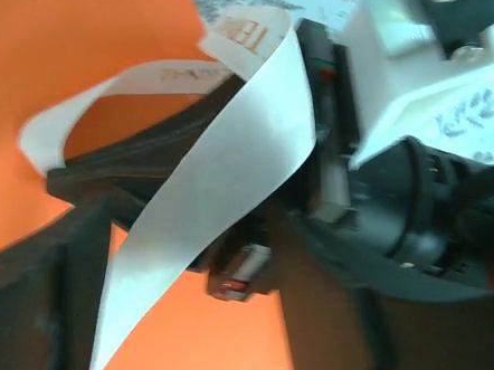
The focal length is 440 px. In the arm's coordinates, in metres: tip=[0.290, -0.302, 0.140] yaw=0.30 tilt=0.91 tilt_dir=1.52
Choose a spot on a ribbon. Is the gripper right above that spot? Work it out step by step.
Ribbon: pixel (201, 169)
Spot straight below the gripper: (189, 202)
Error right in the image ~ 0.000 m
Error up in the image ~ 0.011 m
Image right, in the arm's axes = (cos(yaw), sin(yaw)) = (cos(0.30), sin(0.30)) = (0.955, 0.296)
Image up, in the arm's axes = (-sin(yaw), cos(yaw)) = (-0.296, 0.955)
Move = error right * image right + error up * image up = 0.000 * (0.955, 0.296) + 0.011 * (-0.296, 0.955) = (-0.003, 0.011) m
New position = tip + move = (0.290, -0.302) + (-0.003, 0.011) = (0.287, -0.291) m
Length of the move = sqrt((-0.003)**2 + 0.011**2) = 0.011 m
Lined up (within 0.02 m)? 0.011 < 0.02, so yes
